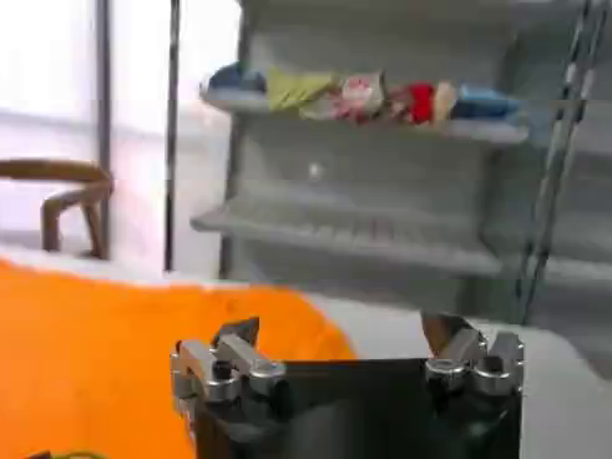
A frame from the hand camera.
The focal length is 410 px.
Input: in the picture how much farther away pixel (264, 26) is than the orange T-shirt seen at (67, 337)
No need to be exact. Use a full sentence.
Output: How much farther pixel (264, 26) is than the orange T-shirt seen at (67, 337) from the camera: 3 feet.
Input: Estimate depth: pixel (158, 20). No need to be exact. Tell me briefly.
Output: The z-distance from the camera to pixel (158, 20) is 6 feet.
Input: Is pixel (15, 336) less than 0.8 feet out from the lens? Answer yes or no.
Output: no
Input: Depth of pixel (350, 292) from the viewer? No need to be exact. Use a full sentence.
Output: The estimated depth of pixel (350, 292) from the camera is 5 feet.
